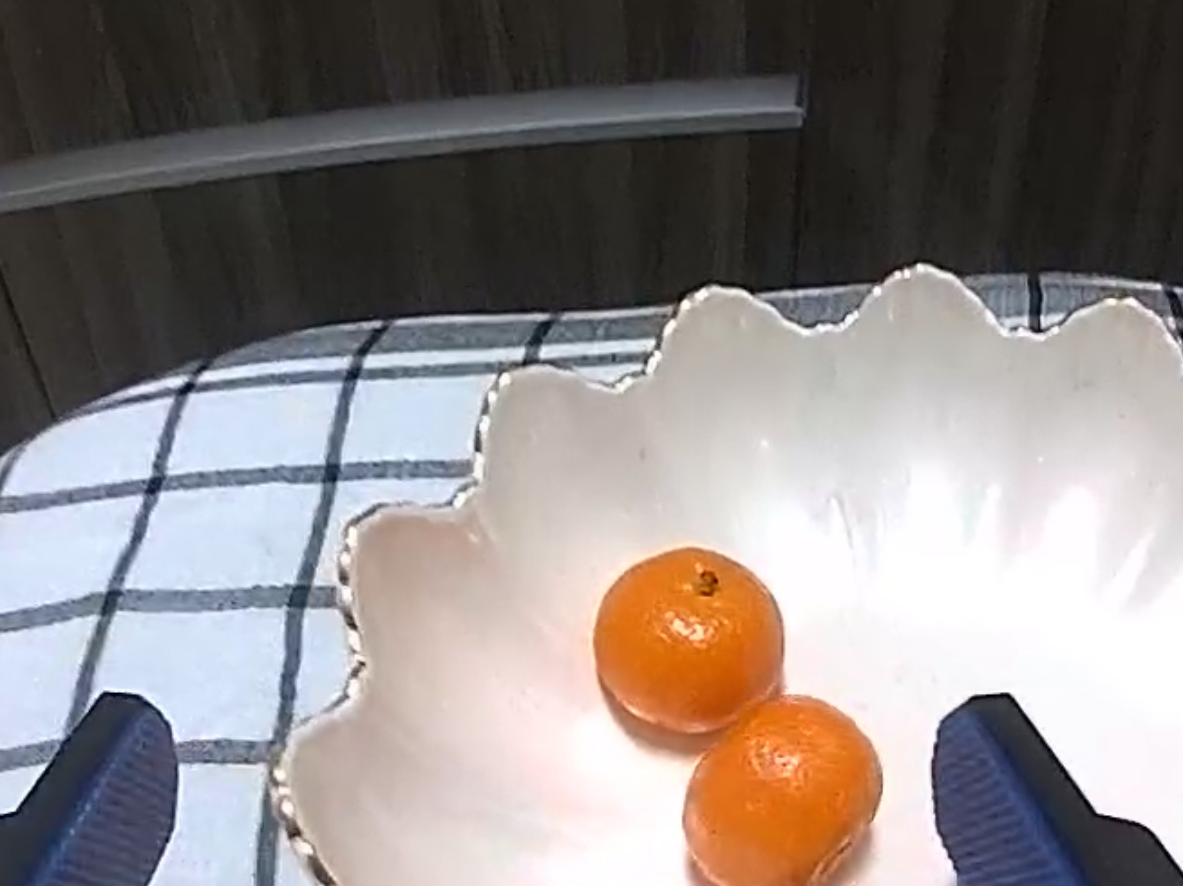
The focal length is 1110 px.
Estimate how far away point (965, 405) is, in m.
0.30
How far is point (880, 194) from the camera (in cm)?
77.0
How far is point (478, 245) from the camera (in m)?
0.77
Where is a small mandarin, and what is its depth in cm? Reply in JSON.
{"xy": [691, 635], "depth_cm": 24.8}
